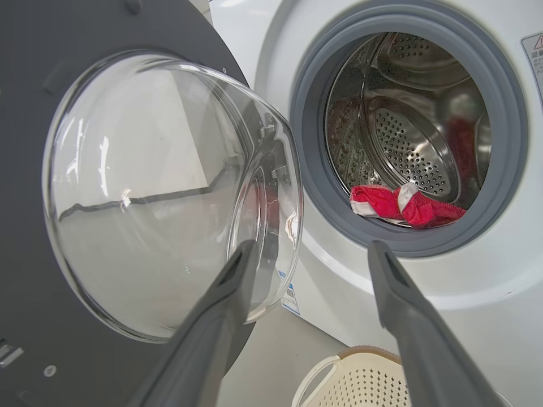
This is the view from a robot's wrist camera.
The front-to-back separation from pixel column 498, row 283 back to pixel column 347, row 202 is 204mm.
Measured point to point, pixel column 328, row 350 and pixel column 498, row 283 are 415mm apart.
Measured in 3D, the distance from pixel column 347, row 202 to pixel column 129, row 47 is 396mm.
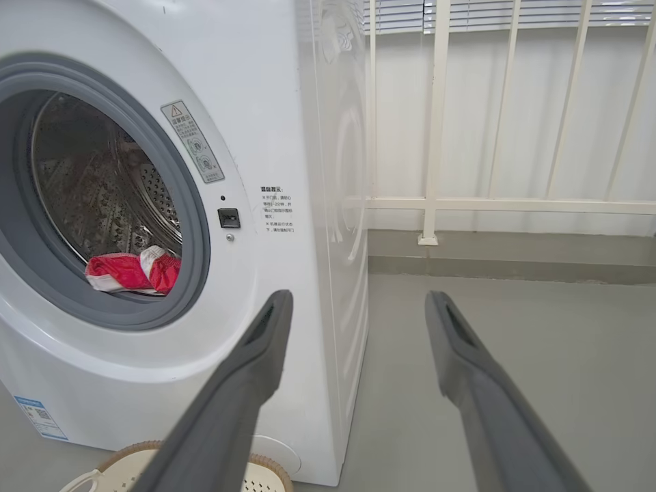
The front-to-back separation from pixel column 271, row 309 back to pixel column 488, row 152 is 1013mm.
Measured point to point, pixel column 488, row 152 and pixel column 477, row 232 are 310mm apart.
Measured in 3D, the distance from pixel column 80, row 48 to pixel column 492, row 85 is 1086mm.
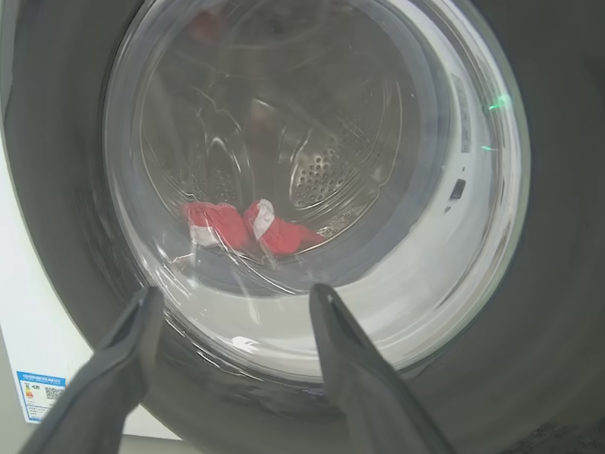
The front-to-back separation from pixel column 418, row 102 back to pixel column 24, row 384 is 70mm.
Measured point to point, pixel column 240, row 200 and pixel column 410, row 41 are 236mm apart.
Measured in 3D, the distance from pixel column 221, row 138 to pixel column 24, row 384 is 427mm.
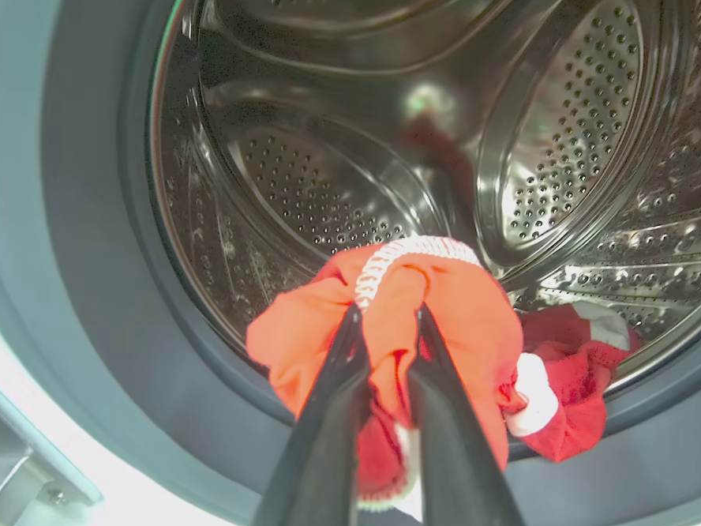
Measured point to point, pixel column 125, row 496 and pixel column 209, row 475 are 37mm apart.
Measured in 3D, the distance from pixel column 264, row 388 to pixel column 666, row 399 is 238mm.
